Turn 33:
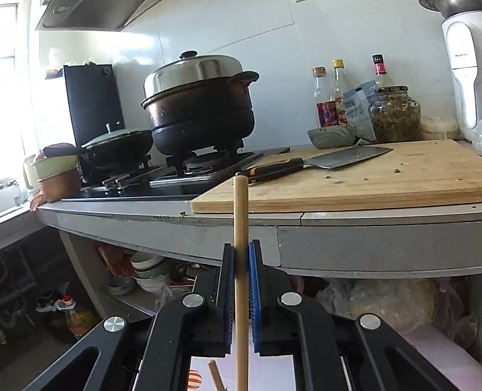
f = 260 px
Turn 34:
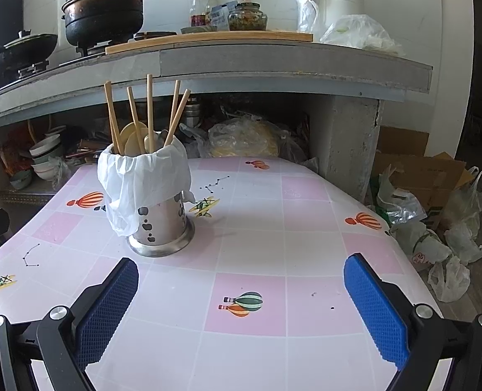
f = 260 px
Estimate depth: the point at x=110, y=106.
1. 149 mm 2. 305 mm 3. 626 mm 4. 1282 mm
2
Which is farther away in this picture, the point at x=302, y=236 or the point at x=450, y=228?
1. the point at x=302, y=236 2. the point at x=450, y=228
2
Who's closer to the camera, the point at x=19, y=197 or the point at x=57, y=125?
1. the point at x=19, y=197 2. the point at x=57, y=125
1
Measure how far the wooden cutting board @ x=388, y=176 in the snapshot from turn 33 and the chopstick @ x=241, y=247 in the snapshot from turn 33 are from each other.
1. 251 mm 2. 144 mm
1
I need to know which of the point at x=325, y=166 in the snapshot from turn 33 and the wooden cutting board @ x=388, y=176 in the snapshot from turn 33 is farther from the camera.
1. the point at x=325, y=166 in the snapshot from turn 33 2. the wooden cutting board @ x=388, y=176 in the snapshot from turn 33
1
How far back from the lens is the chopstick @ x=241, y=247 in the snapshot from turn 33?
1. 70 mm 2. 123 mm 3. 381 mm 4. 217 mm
2
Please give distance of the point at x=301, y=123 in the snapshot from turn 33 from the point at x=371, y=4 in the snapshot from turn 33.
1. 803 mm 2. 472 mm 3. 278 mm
2
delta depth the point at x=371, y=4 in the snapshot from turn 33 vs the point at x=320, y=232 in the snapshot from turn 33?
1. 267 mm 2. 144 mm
1
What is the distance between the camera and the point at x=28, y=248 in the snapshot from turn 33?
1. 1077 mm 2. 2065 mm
1
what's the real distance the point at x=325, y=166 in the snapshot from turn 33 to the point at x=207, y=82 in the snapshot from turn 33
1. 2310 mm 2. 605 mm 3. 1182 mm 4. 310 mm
4
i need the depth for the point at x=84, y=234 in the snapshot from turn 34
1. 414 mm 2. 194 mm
1
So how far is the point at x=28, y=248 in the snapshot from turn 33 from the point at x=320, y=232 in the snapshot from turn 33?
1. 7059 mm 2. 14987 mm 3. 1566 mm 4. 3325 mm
3
